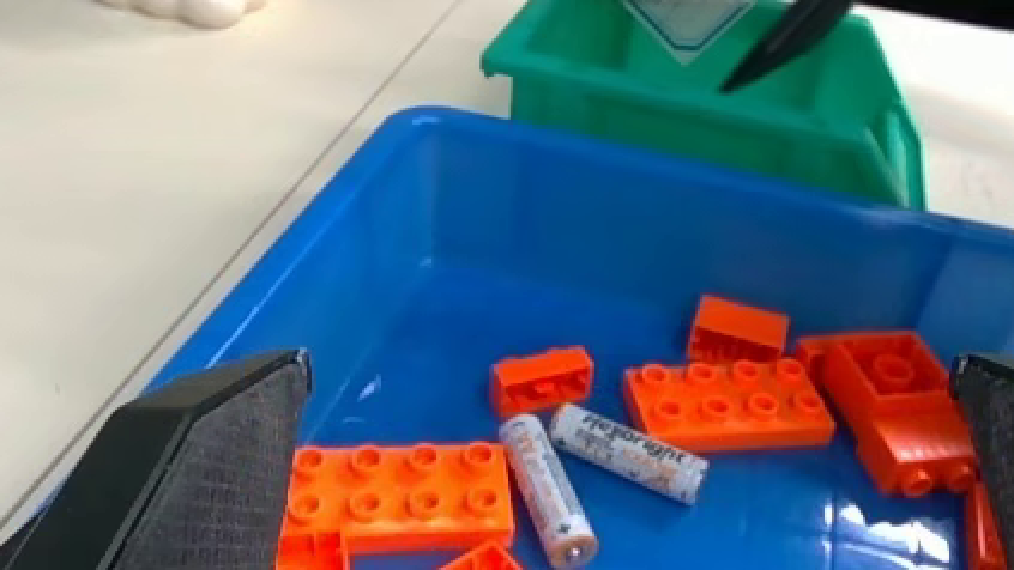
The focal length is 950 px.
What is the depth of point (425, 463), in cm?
25.3
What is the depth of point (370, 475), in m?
0.242
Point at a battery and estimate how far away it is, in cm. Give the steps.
Position in the image: (598, 439)
Edge pixels: (552, 419), (701, 485)
Apparent size = √((701 - 552)² + (485 - 419)²) = 163 px
True size ≈ 4.6 cm
Distance = focal length × true size / apparent size = 950 × 4.6 / 163 = 26.8 cm
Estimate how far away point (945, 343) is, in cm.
31.4
